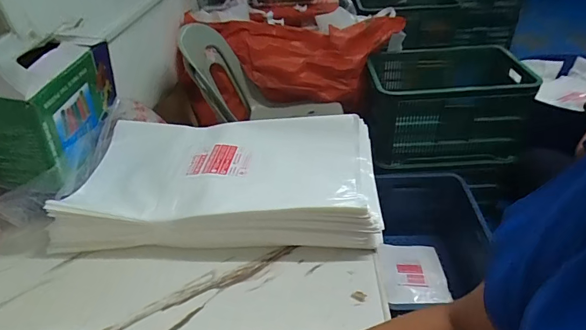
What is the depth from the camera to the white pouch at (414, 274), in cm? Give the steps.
Opposite edges: (377, 248), (452, 300)
Real size across the view ≈ 31.2 cm
Size in the image = sqrt((452 - 377)^2 + (300 - 248)^2) = 91 px
Focal length ≈ 380 px
Depth = focal length * real size / size in the image = 380 * 31.2 / 91 = 130.3 cm
